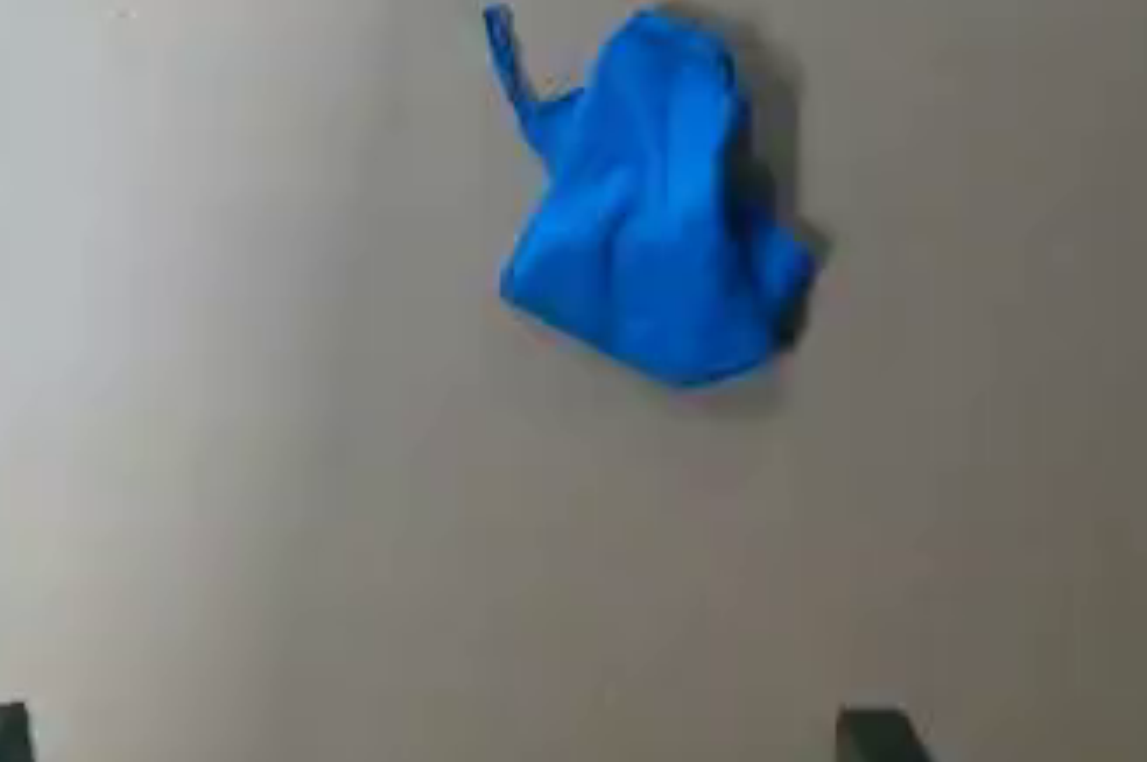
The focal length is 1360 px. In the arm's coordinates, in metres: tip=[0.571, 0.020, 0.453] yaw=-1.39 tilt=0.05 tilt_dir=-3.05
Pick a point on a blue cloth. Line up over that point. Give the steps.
Blue cloth: at (648, 256)
Spot straight below the gripper: (507, 208)
Error right in the image ≈ 0.058 m
Error up in the image ≈ -0.015 m
Image right, in the arm's axes = (cos(yaw), sin(yaw)) = (cos(-1.39), sin(-1.39)) = (0.180, -0.984)
Image up, in the arm's axes = (-sin(yaw), cos(yaw)) = (0.984, 0.180)
Move = error right · image right + error up · image up = 0.058 · (0.180, -0.984) + (-0.015) · (0.984, 0.180) = (-0.004, -0.060) m
Target = tip + move = (0.571, 0.020) + (-0.004, -0.060) = (0.567, -0.040) m
Distance to move = √((-0.004)² + (-0.060)²) = 0.060 m
Lined up before moving (within 0.02 m)? 0.060 ≥ 0.02, so no
